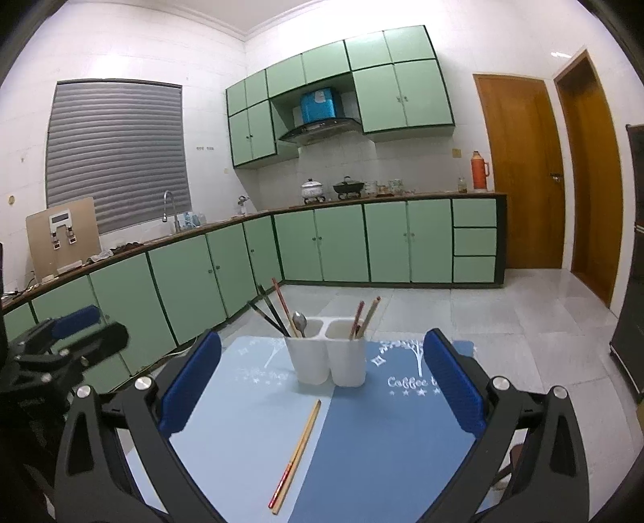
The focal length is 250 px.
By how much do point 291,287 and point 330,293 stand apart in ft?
1.557

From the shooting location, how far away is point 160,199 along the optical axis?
1817 mm

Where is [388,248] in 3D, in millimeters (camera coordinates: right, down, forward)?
(559, -114, 2035)

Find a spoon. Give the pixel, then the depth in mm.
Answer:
[300, 322], 485 mm

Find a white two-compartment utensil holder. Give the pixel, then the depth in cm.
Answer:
[327, 362], 45.0 cm

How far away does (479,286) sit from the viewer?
1.761m

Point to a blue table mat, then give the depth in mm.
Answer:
(383, 435), 314 mm

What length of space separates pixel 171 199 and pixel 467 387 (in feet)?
7.694

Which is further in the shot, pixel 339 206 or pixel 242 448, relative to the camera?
pixel 339 206

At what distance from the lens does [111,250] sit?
1.170 m

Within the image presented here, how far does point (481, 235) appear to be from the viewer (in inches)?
64.67

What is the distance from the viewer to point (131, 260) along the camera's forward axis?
1177mm

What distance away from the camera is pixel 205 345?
3.75 inches

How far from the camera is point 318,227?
2.257 m

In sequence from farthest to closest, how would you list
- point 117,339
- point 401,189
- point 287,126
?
point 287,126 > point 401,189 > point 117,339

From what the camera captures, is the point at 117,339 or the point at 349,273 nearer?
the point at 117,339

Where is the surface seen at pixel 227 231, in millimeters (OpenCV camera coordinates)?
(-763, -245, 1879)

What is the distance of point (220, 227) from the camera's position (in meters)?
1.818

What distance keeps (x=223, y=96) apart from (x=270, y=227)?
5.870ft

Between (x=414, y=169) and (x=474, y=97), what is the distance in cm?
105.6
